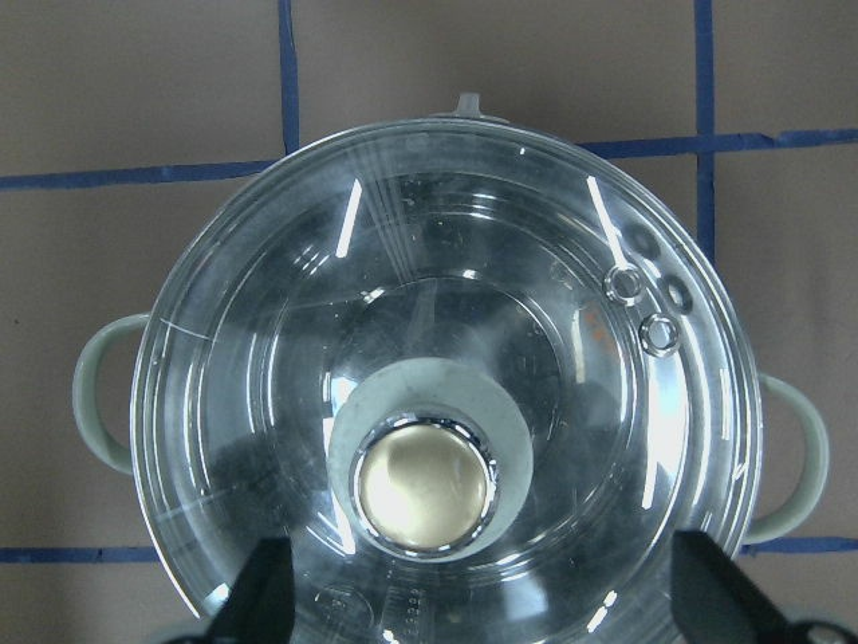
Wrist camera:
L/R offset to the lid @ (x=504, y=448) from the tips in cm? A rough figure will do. right 1 cm
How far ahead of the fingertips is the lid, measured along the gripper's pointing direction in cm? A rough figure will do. 3 cm
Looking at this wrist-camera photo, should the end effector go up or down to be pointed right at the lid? up
